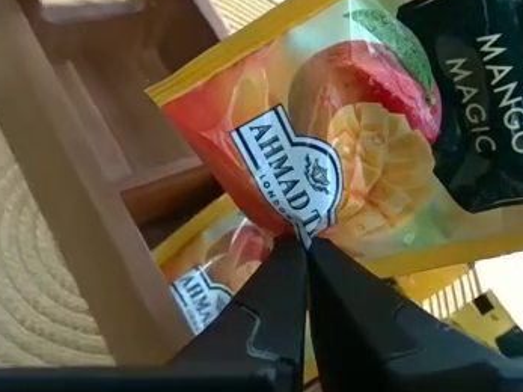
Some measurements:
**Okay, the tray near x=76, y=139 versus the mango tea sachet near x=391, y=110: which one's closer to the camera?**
The mango tea sachet.

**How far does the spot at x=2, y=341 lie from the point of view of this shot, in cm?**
About 14.9 centimeters.

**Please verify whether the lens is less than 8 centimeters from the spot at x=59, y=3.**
No.

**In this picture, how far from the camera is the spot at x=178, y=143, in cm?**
About 20.0 centimeters.

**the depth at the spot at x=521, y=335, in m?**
About 0.125 meters.

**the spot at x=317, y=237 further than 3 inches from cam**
Yes.

